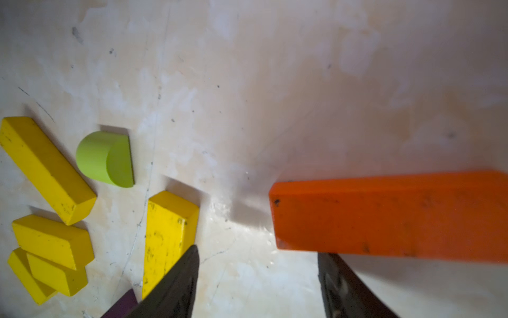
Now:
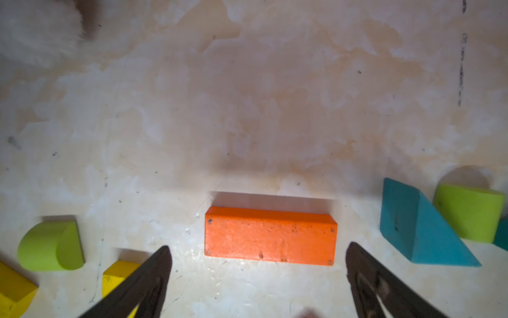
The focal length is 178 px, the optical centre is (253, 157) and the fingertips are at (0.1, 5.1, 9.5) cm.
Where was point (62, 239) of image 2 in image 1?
[112, 153]
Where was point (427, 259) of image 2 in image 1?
out of view
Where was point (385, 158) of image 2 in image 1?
out of view
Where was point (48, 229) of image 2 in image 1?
[101, 138]
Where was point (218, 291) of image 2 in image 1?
[273, 261]
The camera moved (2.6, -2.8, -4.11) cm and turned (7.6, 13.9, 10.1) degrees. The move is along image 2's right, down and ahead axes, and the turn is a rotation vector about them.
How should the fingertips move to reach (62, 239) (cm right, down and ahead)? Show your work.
Same point in image 1: (112, 153)
Lens distortion: small
Corrected for the turn = (112, 153) rotated by (-7.6, -13.9, -10.1) degrees = (24, 216)
Parallax in x = 24 - 62 = -38 px
Pixels from centre = 24 - 253 = -229 px
Depth = (focal length * move right - pixels from centre * move ahead) / parallax = (178 * 2.6 - (-229) * (-4.11)) / (-38) = (462.8 - 941.19) / (-38) = -478.39 / (-38) = 12.6 cm
Right of the camera: about -13.5 cm
Down from the camera: about 5.4 cm
From the fingertips = (right, down, depth) - fingertips = (-13.5, 5.4, 12.6) - (0.1, 5.1, 9.5) = (-13.6, 0.3, 3.1) cm
Between the fingers? no
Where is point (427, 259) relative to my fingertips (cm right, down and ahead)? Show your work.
Same point in image 1: out of view, so can't triangulate
Depth: about 10.6 cm
Right of the camera: about 10.4 cm
Down from the camera: about 5.7 cm
From the fingertips = (right, down, depth) - fingertips = (10.4, 5.7, 10.6) - (0.1, 5.1, 9.5) = (10.3, 0.6, 1.1) cm
Between the fingers? no
